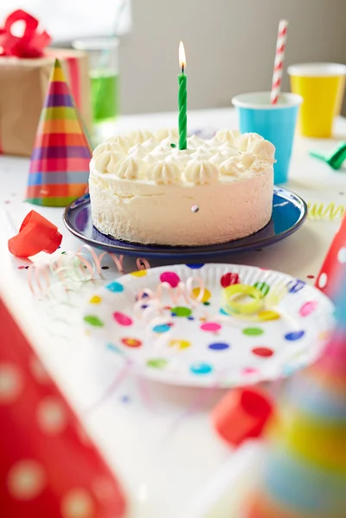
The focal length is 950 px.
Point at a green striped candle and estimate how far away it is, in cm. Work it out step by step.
Location: (182, 100)
Endpoints: (182, 41), (182, 148)
Size in pixels = 148 - 41 = 107 px
Actual size ≈ 11.7 cm
Depth = focal length · actual size / size in pixels = 950 · 11.7 / 107 = 103.9 cm
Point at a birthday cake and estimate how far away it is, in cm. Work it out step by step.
Location: (181, 187)
Endpoints: (91, 191), (272, 184)
Size in pixels = √((272 - 91)² + (191 - 184)²) = 181 px
Actual size ≈ 19.1 cm
Depth = focal length · actual size / size in pixels = 950 · 19.1 / 181 = 100.2 cm
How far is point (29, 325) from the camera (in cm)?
88.7
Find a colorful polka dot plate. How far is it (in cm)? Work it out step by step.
Location: (202, 328)
Endpoints: (85, 319), (330, 326)
Size in pixels = √((330 - 85)² + (326 - 319)²) = 245 px
Actual size ≈ 22.1 cm
Depth = focal length · actual size / size in pixels = 950 · 22.1 / 245 = 85.7 cm
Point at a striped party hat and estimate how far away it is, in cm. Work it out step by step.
Location: (58, 149)
Endpoints: (56, 206), (58, 60)
Size in pixels = √((58 - 56)² + (206 - 60)²) = 146 px
Actual size ≈ 18.7 cm
Depth = focal length · actual size / size in pixels = 950 · 18.7 / 146 = 121.7 cm
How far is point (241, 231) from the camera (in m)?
1.011
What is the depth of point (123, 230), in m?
1.006
